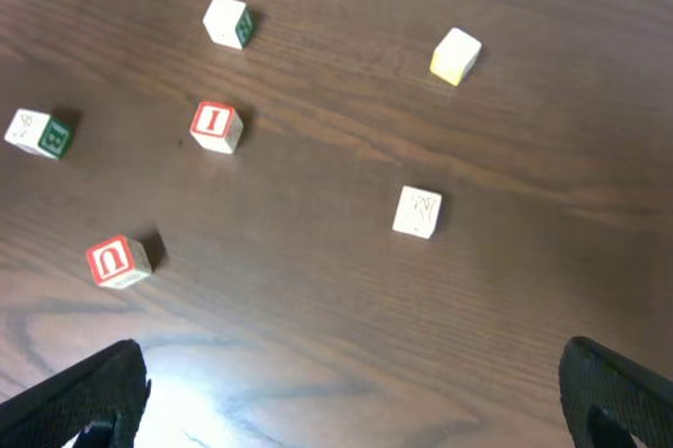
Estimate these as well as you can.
Placing cropped thumbnails of the green-sided block @ [54, 143] and the pale block @ [419, 208] side by side in their original left-to-right order, which would be at the left end, the green-sided block @ [54, 143] or the pale block @ [419, 208]?

the green-sided block

Sweeping a sheet leftward across the whole view, which ends up covered last: the green-sided block @ [54, 143] or the pale block @ [419, 208]?

the green-sided block

Would the red-printed block @ [118, 261] have to move rightward in the picture to reach its centre?

yes

